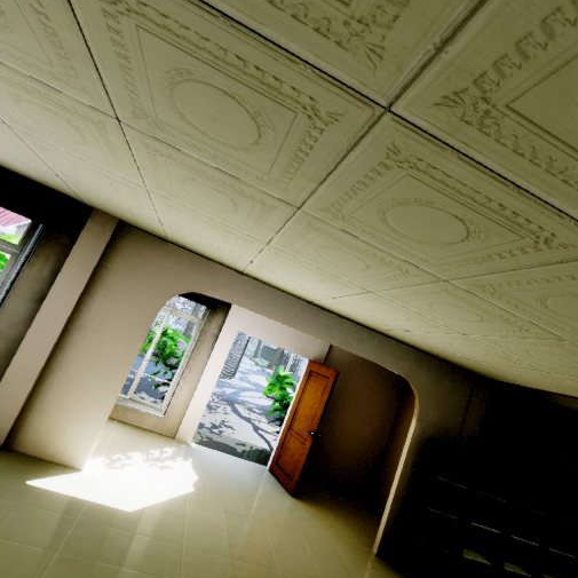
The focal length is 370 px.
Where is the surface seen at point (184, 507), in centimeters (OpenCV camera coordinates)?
(-119, 252, 435)

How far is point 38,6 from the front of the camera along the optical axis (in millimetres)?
1228

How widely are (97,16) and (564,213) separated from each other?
1635 millimetres

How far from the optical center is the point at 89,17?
1.18 meters

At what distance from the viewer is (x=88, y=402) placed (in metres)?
4.34

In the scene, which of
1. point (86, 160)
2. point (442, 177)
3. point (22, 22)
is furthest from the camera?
point (86, 160)

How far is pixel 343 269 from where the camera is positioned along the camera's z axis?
282 centimetres

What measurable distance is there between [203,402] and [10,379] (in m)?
3.07

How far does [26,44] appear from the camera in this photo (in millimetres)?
1485

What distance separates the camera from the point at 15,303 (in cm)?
425

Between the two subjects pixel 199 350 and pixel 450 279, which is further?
pixel 199 350

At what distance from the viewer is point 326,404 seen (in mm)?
6150

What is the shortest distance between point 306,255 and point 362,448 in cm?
569

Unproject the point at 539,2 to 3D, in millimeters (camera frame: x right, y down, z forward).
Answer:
(460, -524, 641)

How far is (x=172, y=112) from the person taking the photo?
1552mm

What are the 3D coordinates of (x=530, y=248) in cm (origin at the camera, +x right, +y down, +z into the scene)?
(99, -17, 146)

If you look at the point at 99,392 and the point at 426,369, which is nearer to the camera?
the point at 99,392

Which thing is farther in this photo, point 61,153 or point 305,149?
point 61,153

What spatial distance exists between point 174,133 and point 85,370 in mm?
3600

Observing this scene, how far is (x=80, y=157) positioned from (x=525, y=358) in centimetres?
408

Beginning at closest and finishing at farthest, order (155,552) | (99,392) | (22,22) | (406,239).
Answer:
(22,22) → (406,239) → (155,552) → (99,392)

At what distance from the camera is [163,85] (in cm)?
138

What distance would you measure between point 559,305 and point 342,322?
10.9 ft
